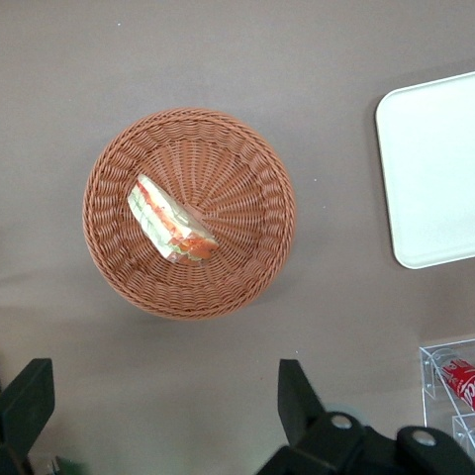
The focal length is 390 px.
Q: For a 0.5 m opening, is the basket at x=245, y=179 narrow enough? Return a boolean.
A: true
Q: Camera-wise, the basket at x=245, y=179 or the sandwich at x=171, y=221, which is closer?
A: It looks like the sandwich is nearer.
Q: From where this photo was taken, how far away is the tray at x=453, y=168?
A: Around 56.0 cm.
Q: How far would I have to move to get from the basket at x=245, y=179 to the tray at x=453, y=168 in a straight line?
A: Looks like 30.7 cm.
